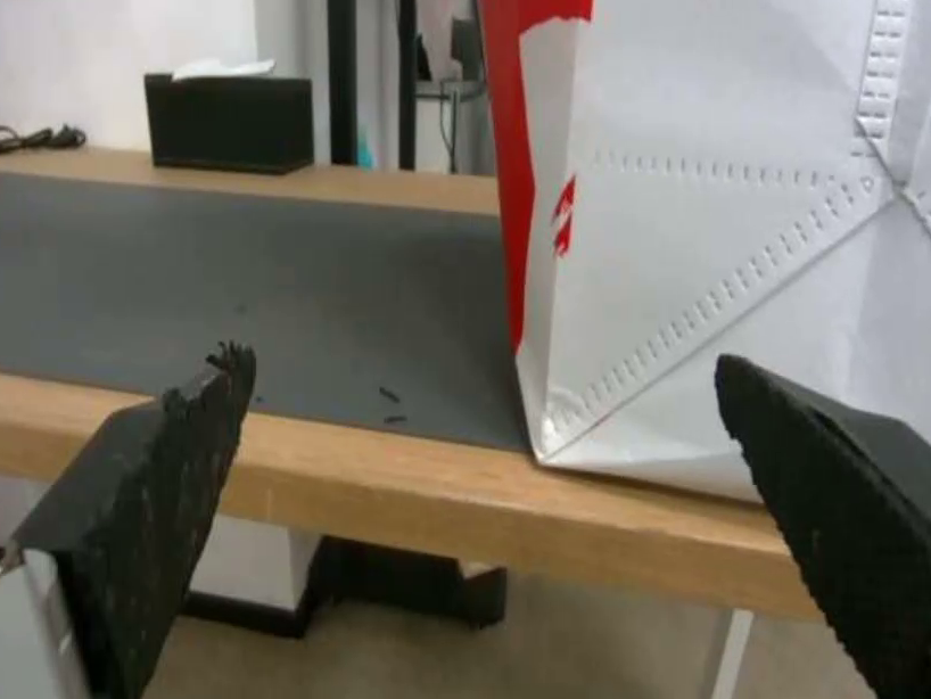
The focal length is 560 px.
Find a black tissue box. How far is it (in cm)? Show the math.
Pixel: (222, 123)
Endpoints: (149, 122), (312, 126)
Apparent size = √((312 − 149)² + (126 − 122)²) = 163 px
True size ≈ 23.0 cm
Depth = focal length × true size / apparent size = 560 × 23.0 / 163 = 79.0 cm
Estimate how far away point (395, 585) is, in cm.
126.3
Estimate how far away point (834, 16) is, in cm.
18.6
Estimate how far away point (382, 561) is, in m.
1.310
